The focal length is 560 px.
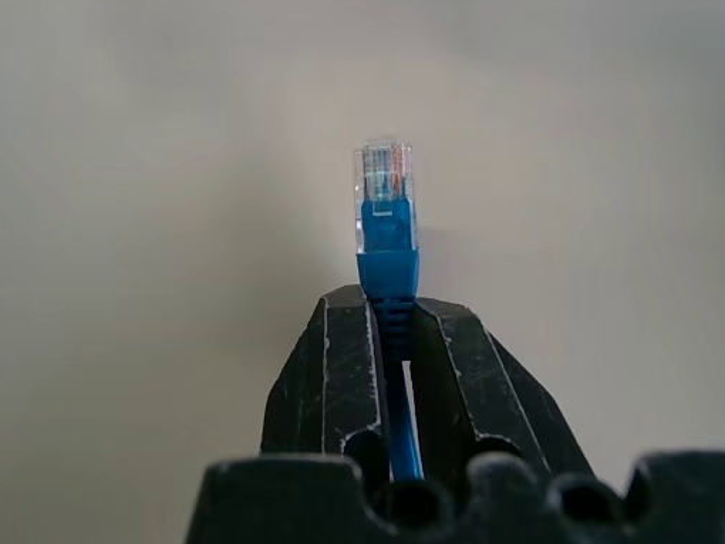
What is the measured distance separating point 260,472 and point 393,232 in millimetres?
62

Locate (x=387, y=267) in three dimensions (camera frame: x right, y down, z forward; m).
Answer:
(0.005, -0.001, 0.104)

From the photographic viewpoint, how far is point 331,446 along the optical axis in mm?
60

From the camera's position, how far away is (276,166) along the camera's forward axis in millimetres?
130

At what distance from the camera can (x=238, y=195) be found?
0.127 meters

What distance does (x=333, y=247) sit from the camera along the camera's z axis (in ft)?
0.376

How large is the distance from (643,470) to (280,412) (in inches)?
1.52

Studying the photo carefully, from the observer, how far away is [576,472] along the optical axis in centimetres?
6.0

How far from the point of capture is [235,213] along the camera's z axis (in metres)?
0.124

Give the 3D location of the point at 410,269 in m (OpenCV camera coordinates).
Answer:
(0.009, 0.000, 0.103)

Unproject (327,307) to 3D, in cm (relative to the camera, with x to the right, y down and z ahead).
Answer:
(-0.6, 0.6, 10.0)

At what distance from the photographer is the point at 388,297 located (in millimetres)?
106

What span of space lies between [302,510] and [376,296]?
0.210 ft

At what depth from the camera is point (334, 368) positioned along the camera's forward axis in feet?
0.233

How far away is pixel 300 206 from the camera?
12.2 cm
